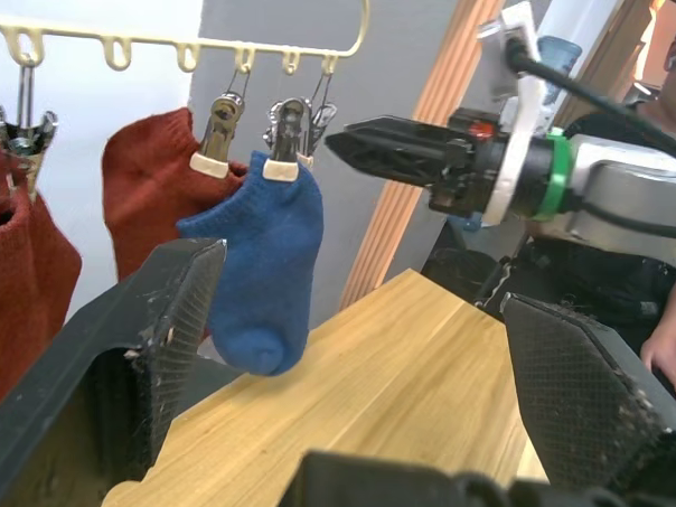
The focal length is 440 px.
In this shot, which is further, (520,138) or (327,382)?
(327,382)

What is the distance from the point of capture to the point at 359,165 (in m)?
0.271

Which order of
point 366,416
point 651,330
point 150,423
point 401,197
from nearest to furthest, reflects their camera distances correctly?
point 150,423 → point 366,416 → point 401,197 → point 651,330

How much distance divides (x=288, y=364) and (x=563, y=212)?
0.222 m

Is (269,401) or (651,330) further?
(651,330)

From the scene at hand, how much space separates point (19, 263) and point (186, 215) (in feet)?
0.288

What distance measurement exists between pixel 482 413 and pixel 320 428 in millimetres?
154

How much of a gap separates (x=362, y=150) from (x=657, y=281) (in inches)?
37.65

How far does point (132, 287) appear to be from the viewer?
2.81 inches

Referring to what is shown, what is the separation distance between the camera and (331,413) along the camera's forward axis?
0.387 metres

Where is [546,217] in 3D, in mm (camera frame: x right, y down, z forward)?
(125, -21, 264)

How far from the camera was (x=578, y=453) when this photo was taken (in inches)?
2.90

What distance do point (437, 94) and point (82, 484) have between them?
21.00 inches

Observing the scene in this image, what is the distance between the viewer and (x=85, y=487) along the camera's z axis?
0.061m

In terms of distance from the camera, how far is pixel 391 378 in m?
0.439

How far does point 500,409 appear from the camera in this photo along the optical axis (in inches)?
16.32

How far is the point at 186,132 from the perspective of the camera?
235 millimetres

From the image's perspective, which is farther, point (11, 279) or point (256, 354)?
point (256, 354)

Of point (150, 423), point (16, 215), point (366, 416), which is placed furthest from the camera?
point (366, 416)

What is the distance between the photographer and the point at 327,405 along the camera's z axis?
0.395 metres

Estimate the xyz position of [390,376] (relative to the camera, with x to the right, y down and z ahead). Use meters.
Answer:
(0.051, 0.124, 0.442)

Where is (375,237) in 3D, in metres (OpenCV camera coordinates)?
(0.048, -0.020, 0.580)

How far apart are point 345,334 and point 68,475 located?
451 millimetres
